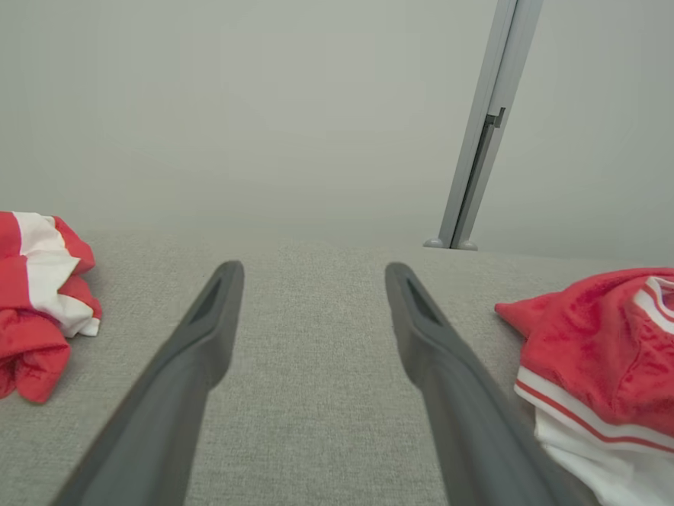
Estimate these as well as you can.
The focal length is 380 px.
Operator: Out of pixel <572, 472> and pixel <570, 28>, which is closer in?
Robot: pixel <572, 472>
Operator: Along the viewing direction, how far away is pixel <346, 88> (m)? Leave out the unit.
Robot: 0.629
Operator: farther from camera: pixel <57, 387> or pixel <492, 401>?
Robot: pixel <57, 387>
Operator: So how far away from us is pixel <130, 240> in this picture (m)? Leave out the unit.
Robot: 0.412
